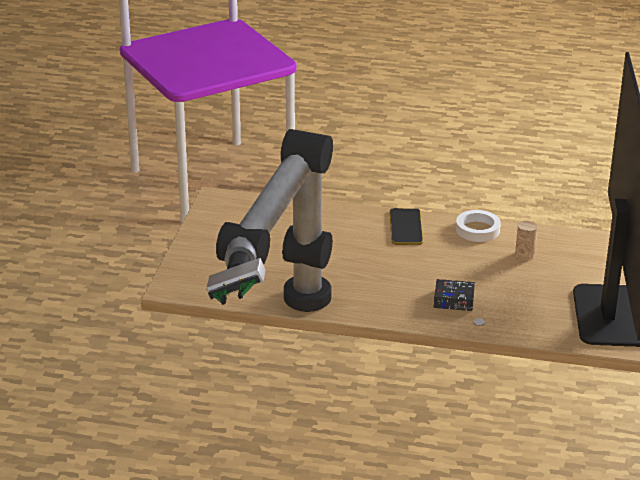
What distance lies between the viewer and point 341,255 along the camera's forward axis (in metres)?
3.424

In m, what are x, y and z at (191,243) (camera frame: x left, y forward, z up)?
(0.299, 3.463, -0.008)

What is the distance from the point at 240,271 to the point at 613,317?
855 mm

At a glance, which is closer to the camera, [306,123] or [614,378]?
[614,378]

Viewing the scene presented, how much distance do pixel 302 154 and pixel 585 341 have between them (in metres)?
0.718

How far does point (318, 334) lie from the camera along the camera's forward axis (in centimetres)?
418.5

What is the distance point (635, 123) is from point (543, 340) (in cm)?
49.5

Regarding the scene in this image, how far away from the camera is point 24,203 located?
4775 millimetres

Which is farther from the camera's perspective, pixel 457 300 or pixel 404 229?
pixel 404 229

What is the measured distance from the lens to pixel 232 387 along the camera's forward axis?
13.059 feet

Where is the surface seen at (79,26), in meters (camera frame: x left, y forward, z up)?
(0.957, 5.925, 0.849)

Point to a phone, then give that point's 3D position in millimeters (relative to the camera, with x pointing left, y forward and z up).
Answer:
(406, 226), at (-204, 3516, 32)

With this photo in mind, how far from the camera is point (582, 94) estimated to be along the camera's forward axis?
17.872ft

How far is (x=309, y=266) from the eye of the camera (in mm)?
3192

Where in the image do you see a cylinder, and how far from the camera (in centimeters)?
(526, 240), 338.0 centimeters

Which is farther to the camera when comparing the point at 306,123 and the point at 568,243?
the point at 306,123

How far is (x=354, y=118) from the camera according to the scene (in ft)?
17.319

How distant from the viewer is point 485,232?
11.371ft

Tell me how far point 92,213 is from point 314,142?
1.842 m
